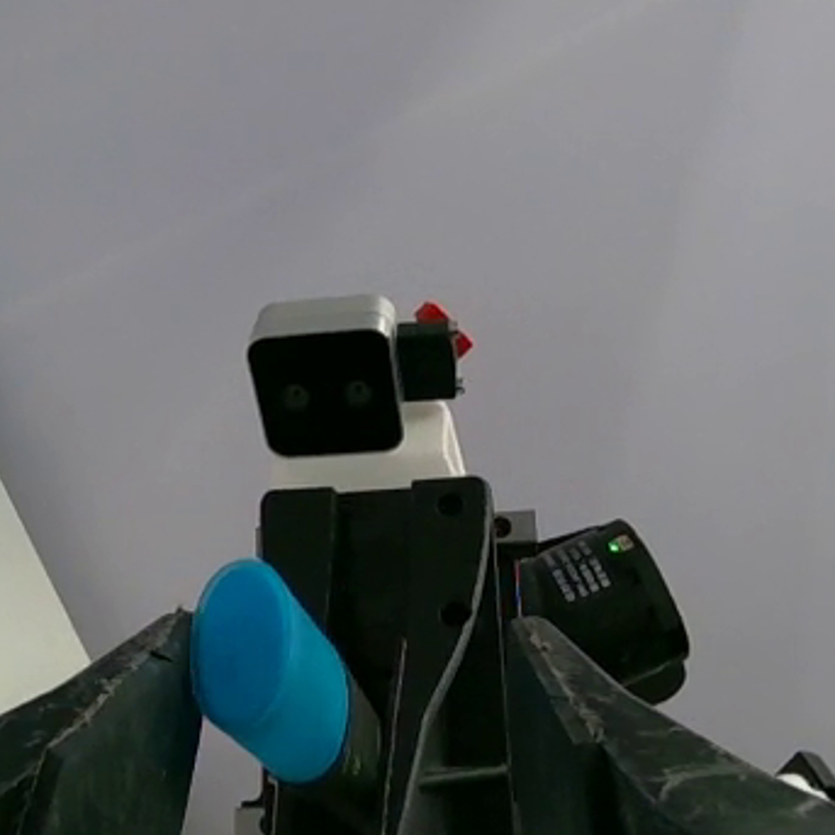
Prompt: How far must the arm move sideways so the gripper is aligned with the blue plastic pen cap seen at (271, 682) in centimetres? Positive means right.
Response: -1.0

